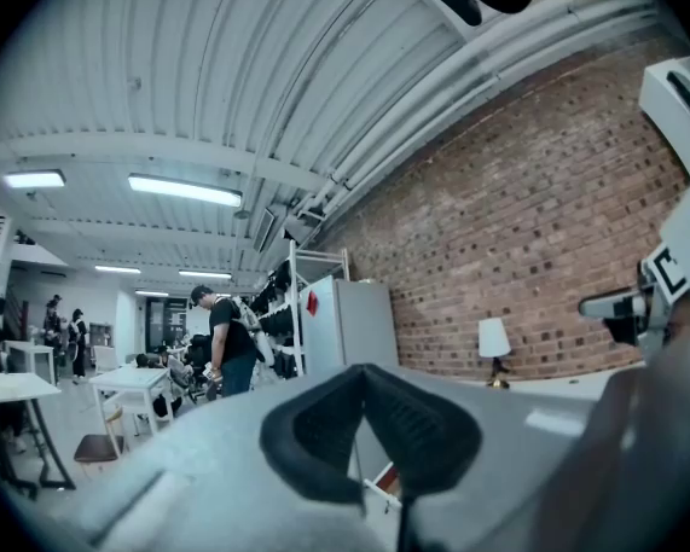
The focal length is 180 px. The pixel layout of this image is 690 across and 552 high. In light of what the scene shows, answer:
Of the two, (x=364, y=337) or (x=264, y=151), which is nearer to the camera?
(x=364, y=337)

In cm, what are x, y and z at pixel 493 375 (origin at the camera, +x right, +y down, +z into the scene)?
(74.5, 50.9, 69.2)

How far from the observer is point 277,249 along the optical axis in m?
3.000

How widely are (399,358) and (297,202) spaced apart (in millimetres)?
2182

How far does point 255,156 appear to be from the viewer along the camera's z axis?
4.540 ft

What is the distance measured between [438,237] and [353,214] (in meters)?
1.080

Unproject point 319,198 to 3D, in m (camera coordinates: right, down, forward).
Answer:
(-0.264, -0.792, 1.774)

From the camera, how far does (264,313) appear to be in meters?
2.657

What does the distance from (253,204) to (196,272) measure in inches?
97.00

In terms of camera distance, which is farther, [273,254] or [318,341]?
[273,254]

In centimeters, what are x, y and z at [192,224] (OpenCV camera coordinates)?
(-243.1, -81.5, 238.8)

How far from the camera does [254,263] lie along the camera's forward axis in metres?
4.142

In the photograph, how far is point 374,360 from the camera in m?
1.143

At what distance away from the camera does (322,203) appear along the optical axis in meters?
2.039

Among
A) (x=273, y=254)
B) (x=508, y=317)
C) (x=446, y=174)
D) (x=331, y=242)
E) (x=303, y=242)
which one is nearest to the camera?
(x=508, y=317)

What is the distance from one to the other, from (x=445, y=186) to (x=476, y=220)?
0.353 m

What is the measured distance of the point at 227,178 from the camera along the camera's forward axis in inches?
68.28

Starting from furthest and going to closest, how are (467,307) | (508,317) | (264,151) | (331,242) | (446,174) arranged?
(331,242), (264,151), (446,174), (467,307), (508,317)

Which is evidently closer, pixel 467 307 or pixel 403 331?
pixel 467 307

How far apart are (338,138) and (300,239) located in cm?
150.6

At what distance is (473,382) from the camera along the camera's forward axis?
857 millimetres

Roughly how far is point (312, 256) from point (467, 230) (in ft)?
4.340

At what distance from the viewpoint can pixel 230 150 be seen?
1373 mm
